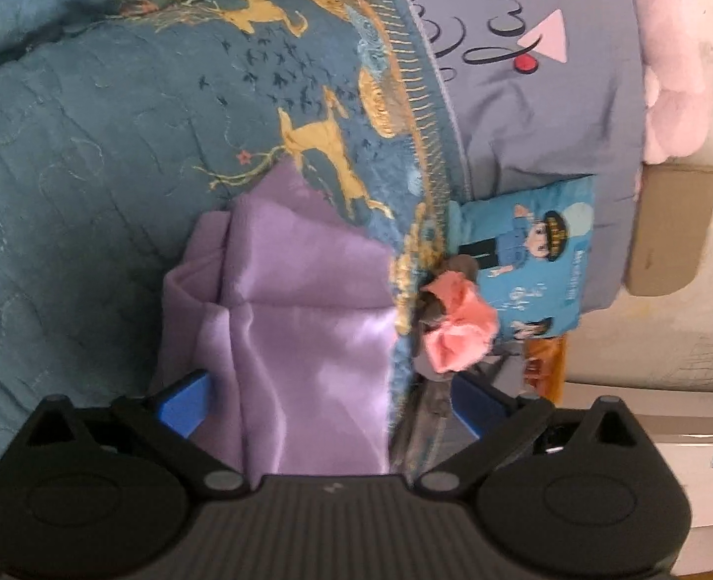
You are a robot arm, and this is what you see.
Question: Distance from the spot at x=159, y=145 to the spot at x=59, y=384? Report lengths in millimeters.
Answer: distance from the spot at x=59, y=384 to the spot at x=159, y=145 is roughly 138 millimeters

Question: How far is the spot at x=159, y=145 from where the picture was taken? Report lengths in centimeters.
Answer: The z-distance from the camera to the spot at x=159, y=145 is 17.4 centimeters.

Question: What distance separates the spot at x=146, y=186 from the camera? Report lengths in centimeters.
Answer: From the viewpoint of this photo, the spot at x=146, y=186 is 17.0 centimeters away.

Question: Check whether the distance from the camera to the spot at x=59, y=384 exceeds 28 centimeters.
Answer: no

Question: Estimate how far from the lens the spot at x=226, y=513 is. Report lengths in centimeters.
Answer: The estimated depth of the spot at x=226, y=513 from the camera is 5.3 centimeters.

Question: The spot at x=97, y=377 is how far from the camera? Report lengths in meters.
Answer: The z-distance from the camera to the spot at x=97, y=377 is 0.151 meters.

